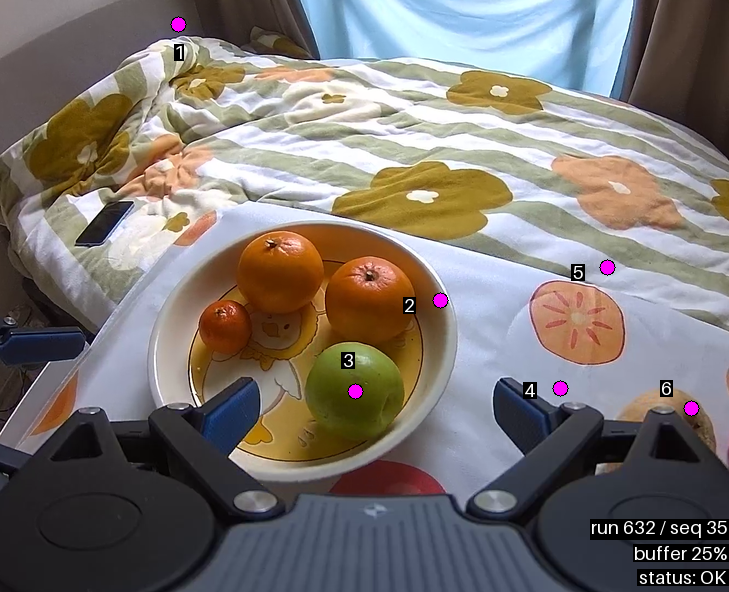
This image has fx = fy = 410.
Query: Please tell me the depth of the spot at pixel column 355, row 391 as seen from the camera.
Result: 20.4 cm.
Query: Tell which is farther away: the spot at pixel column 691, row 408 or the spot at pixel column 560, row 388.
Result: The spot at pixel column 560, row 388.
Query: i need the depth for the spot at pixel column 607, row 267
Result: 55.6 cm.
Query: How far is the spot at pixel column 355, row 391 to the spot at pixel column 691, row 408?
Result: 18.9 cm.
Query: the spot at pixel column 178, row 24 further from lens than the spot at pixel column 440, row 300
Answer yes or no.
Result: Yes.
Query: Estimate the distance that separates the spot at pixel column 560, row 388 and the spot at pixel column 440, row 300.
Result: 10.2 cm.
